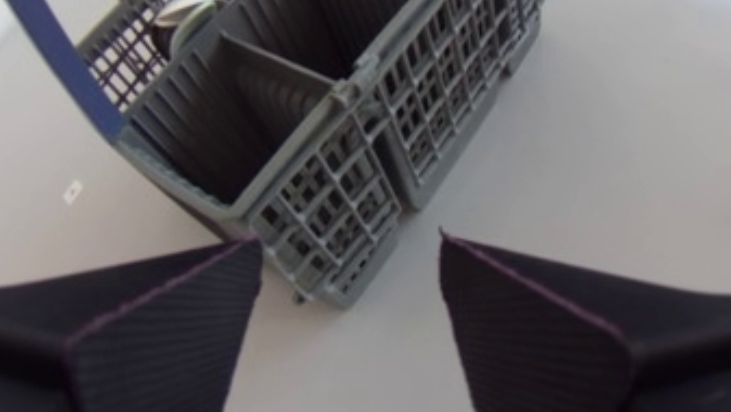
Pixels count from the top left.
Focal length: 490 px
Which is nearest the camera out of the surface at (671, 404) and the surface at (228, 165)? It's the surface at (671, 404).
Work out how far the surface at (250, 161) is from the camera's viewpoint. Roughly 9.1 inches from the viewpoint.
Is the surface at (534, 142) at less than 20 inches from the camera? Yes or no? yes
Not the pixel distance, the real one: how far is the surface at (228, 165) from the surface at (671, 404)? Around 8.2 inches, point to point.
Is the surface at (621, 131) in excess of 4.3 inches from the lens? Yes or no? yes
